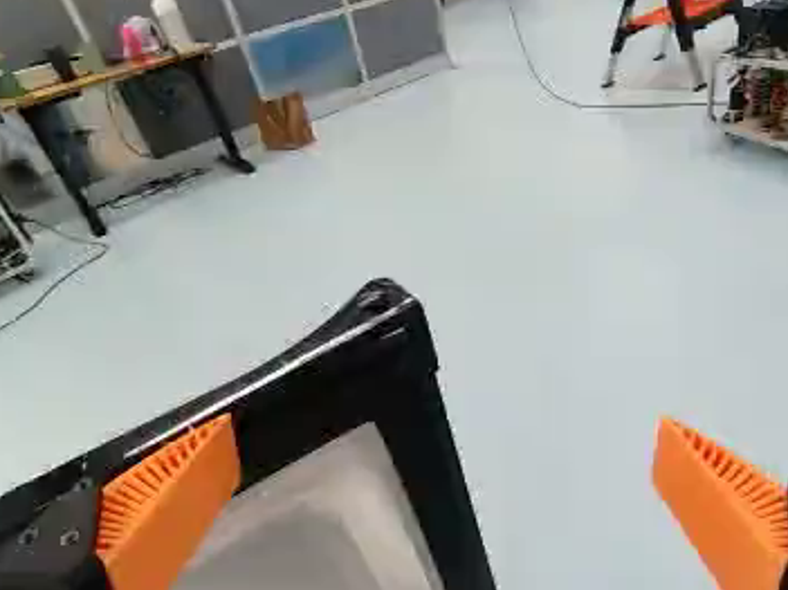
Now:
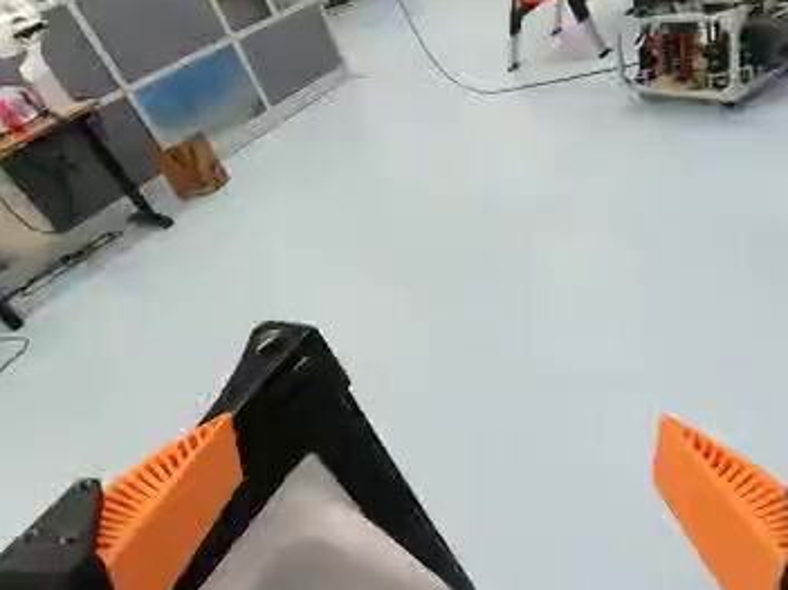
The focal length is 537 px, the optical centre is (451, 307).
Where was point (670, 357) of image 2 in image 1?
[677, 388]
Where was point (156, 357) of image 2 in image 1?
[211, 286]
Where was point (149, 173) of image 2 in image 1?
[245, 121]
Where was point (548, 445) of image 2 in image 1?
[539, 441]
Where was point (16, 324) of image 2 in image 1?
[101, 231]
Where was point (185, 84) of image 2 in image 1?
[294, 44]
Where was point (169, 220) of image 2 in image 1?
[252, 168]
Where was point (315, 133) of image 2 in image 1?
[403, 112]
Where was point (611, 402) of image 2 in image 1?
[609, 417]
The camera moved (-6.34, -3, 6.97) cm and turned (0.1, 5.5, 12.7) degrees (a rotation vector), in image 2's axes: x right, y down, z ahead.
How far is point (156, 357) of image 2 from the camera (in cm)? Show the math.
Same point in image 1: (211, 286)
Lens distortion: small
Without the rotation = (211, 286) rotated by (-0.1, -5.5, -12.7) degrees = (148, 348)
Shift in y = 348 - 357 = -9 px, too small to triangulate
Depth ≈ 198.5 cm
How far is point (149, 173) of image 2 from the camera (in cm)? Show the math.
Same point in image 1: (245, 121)
Lens distortion: small
Without the rotation = (245, 121) rotated by (-0.1, -5.5, -12.7) degrees = (146, 171)
Shift in x = 146 - 149 = -3 px, too small to triangulate
Depth ≈ 346.1 cm
